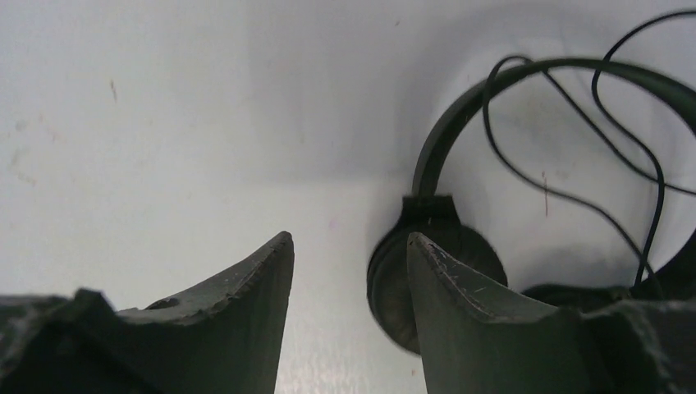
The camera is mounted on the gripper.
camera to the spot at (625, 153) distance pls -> 20.0 centimetres.
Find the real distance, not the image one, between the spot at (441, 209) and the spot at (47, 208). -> 20.9 centimetres.
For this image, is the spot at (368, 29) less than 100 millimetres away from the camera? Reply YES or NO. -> NO.
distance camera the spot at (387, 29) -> 18.7 centimetres.
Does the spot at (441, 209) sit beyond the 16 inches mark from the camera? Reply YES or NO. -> NO.
